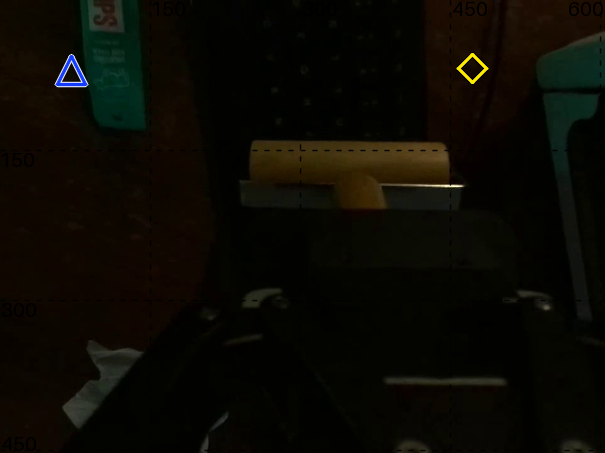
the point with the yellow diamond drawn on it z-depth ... 0.314 metres
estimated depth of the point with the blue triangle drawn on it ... 0.293 metres
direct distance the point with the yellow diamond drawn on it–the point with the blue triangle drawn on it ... 0.262 metres
